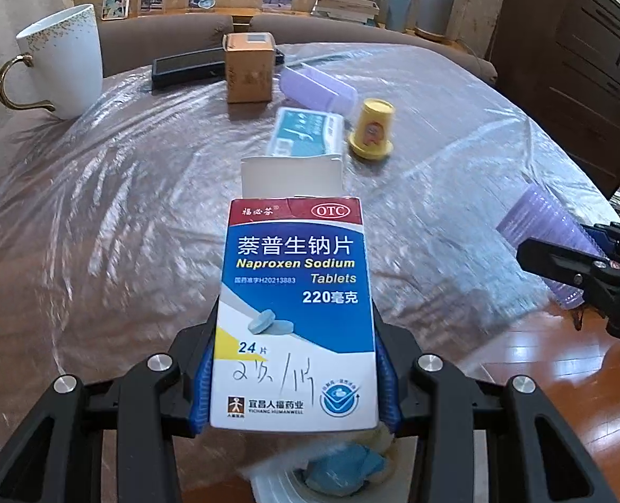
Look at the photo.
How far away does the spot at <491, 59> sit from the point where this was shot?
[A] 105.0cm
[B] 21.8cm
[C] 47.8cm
A
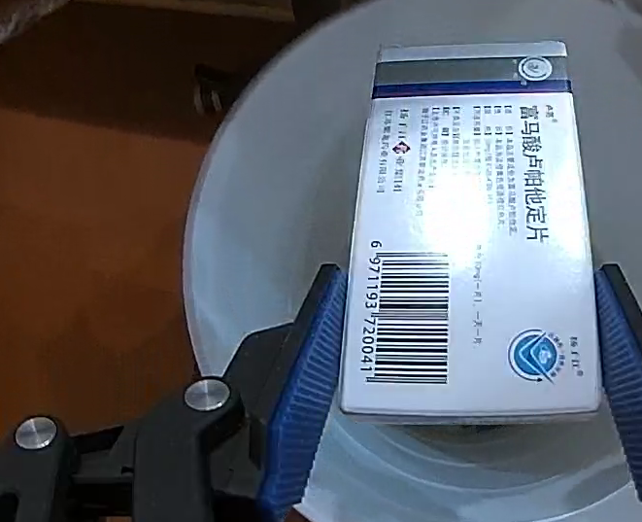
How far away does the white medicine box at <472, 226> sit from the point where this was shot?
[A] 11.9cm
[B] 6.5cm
A
